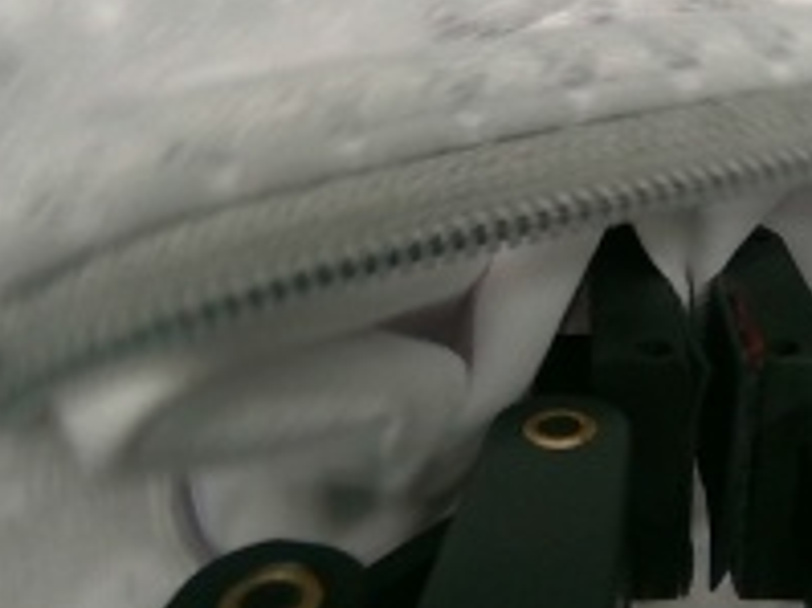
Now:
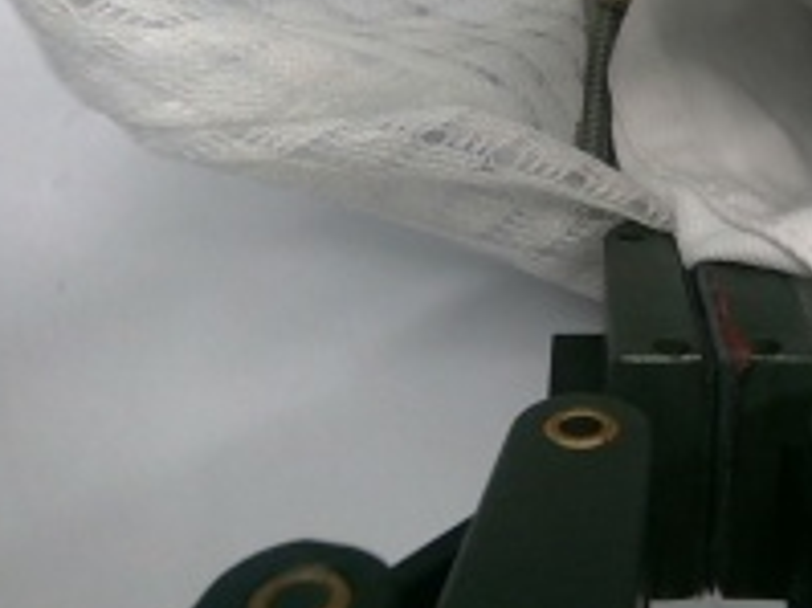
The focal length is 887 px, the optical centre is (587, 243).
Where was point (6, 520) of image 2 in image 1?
out of view
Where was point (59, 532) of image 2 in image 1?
out of view
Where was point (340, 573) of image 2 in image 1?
on the gripper
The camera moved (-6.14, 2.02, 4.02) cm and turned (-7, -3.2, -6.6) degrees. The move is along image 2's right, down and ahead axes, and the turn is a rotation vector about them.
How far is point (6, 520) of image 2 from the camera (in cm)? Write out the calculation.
In image 1: out of view, so can't triangulate
Estimated depth ~ 11.5 cm
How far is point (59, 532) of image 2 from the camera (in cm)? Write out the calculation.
In image 1: out of view, so can't triangulate
Estimated depth ~ 11.4 cm
